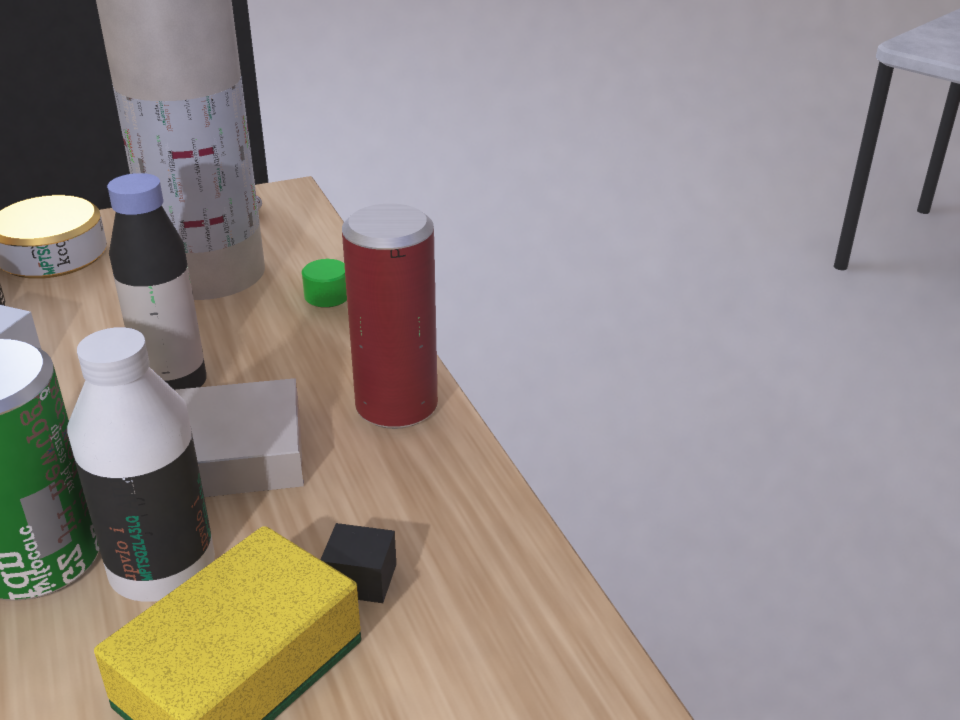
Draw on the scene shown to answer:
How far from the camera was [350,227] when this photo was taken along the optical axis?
586 millimetres

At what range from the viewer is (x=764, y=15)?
3.708 meters

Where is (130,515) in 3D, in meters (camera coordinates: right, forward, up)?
(-0.168, 0.496, -0.075)

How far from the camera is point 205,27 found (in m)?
0.680

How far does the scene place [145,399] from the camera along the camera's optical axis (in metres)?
0.479

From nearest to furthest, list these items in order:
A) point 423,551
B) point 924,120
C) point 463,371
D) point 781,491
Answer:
1. point 423,551
2. point 781,491
3. point 463,371
4. point 924,120

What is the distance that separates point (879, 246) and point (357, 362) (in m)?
1.874

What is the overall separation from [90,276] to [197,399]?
0.241 m

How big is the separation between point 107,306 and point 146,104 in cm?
16.2

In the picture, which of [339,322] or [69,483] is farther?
[339,322]

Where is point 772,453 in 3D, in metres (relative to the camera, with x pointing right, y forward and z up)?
(0.466, 1.643, -0.149)

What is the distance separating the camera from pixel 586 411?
173.3cm

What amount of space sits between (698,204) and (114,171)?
154.5 centimetres

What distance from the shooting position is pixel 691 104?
2.950m

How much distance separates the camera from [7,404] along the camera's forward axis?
0.468 m

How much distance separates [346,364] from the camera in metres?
0.709

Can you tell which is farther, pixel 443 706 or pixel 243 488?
pixel 243 488

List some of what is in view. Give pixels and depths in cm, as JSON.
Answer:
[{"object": "sponge", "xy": [234, 637], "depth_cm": 45.8}, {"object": "bottle", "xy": [138, 469], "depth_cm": 48.2}]
